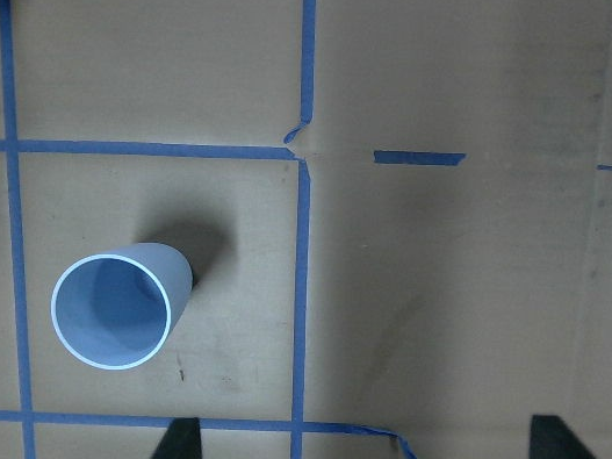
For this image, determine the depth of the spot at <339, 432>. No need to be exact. Its depth is about 479 mm.
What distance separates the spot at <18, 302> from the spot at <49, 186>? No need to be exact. It's about 107 mm.
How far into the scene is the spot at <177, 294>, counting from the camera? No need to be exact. The camera is 388 mm from the spot at <177, 294>.
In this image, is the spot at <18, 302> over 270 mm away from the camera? yes
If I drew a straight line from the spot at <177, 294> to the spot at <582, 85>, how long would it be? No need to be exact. 352 mm or so.
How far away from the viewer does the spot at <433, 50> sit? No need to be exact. Approximately 419 mm.
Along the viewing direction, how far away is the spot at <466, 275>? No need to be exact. 448 mm from the camera.
